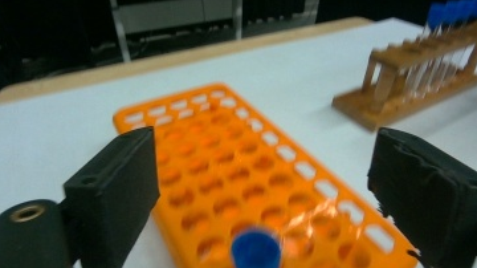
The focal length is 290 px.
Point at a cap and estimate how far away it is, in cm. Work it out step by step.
Location: (256, 258)
Edges: (232, 260), (281, 260)
Span in pixels = 281 - 232 = 49 px
Real span ≈ 1.5 cm
Distance = focal length × real span / span in pixels = 290 × 1.5 / 49 = 8.9 cm
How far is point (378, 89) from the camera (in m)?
0.322
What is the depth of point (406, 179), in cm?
8.0
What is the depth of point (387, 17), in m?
1.232
